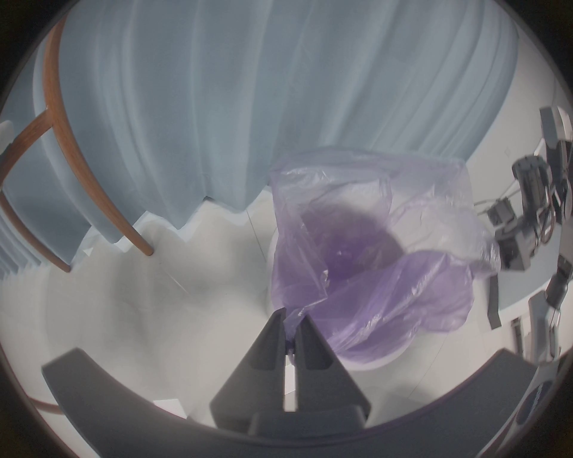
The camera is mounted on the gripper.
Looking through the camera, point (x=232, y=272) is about 0.366 meters away.
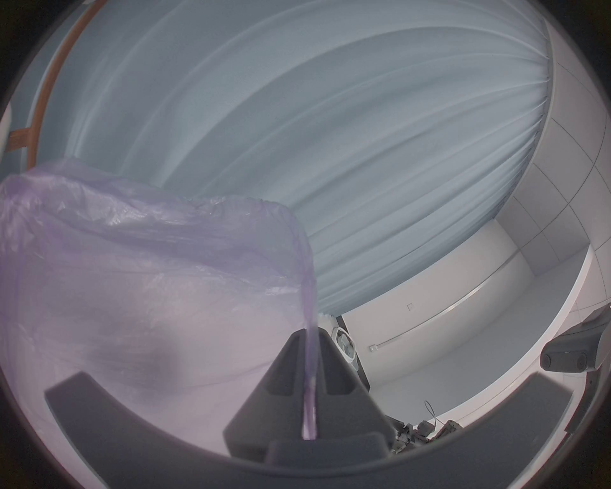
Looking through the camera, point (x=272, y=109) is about 0.263 meters away.
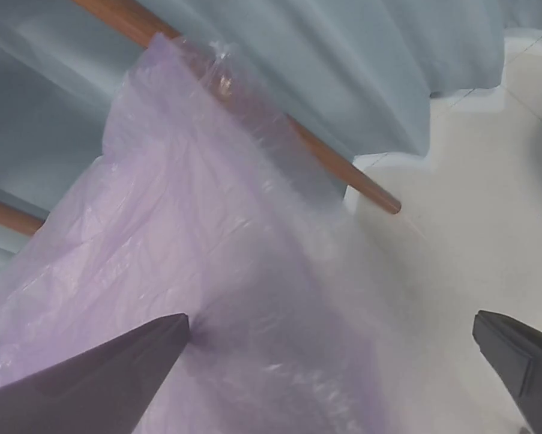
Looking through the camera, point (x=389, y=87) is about 0.371 meters away.
